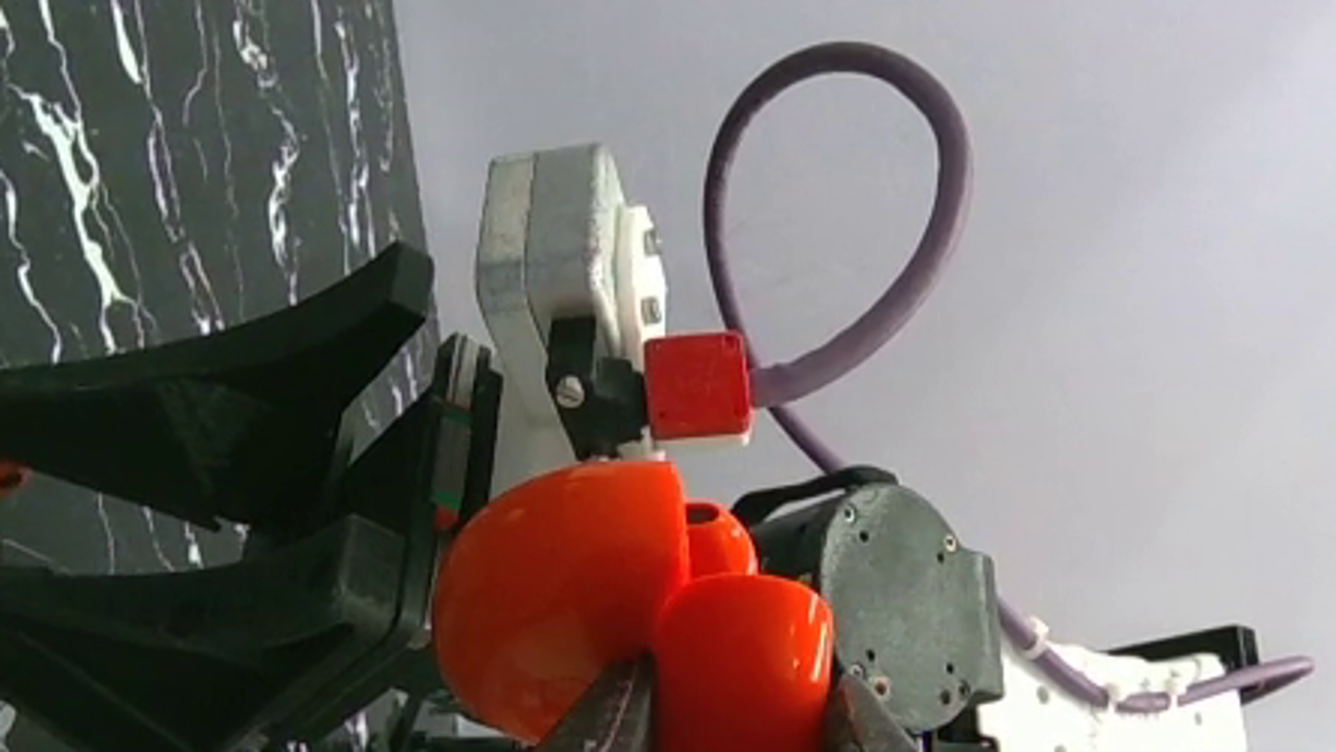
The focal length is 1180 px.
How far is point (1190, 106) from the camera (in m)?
0.74
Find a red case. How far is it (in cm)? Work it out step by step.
Position in the image: (567, 600)
Opposite edges: (445, 678), (681, 488)
Size in the image = √((681 - 445)² + (678 - 488)²) = 303 px
True size ≈ 3.8 cm
Depth = focal length × true size / size in the image = 1180 × 3.8 / 303 = 14.8 cm
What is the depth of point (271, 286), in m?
0.49
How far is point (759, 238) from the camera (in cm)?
78.4
